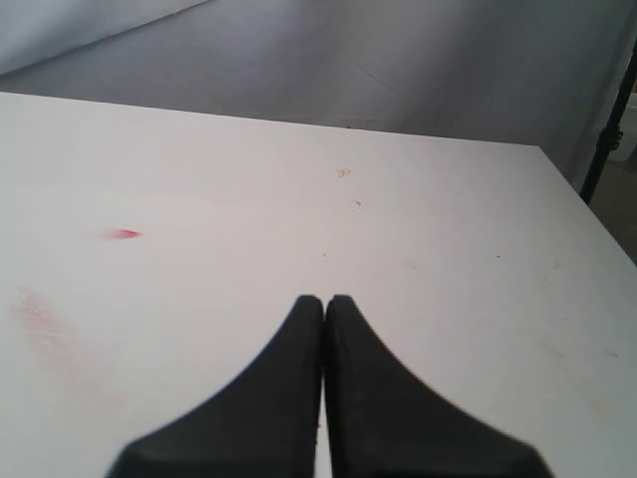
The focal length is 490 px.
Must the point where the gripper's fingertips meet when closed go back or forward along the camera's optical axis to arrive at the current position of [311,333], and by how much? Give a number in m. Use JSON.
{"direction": "back", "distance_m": 0.025}

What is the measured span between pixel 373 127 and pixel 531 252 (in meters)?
0.573

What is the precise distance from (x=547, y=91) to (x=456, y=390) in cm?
81.0

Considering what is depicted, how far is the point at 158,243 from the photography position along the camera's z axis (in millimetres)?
430

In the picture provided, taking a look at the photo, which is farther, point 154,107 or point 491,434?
point 154,107

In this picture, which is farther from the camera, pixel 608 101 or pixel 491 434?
pixel 608 101

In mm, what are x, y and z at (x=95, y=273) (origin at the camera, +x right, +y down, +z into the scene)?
(-176, 42, 390)

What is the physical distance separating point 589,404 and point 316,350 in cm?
32.5

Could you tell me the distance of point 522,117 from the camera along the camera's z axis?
3.256ft

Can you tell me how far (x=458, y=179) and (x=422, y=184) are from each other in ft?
0.170

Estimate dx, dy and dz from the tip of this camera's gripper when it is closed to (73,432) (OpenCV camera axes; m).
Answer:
(-0.140, 0.087, 0.161)

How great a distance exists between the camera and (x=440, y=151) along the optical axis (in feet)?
2.152

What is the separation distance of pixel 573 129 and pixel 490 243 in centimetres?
65.4

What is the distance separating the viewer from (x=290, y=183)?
541 millimetres

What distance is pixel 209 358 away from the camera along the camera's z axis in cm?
33.3

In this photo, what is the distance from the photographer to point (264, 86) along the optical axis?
3.130 ft

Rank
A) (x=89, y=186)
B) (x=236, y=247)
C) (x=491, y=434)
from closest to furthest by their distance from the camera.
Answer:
(x=491, y=434)
(x=236, y=247)
(x=89, y=186)

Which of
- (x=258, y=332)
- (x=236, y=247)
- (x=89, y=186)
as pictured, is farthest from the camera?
(x=89, y=186)

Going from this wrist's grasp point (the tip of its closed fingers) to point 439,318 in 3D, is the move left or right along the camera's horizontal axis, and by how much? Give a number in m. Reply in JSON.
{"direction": "right", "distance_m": 0.095}

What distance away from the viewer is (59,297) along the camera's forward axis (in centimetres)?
36.6

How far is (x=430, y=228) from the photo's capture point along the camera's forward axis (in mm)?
497

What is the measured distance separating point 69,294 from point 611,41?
0.982m

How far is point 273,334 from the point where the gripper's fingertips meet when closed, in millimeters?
245

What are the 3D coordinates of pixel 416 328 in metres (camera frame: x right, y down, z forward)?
(0.076, 0.083, 0.379)

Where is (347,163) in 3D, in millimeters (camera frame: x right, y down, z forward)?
(37, -68, 595)

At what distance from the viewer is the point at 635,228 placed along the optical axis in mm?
1225

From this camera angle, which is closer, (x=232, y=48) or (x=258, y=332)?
(x=258, y=332)
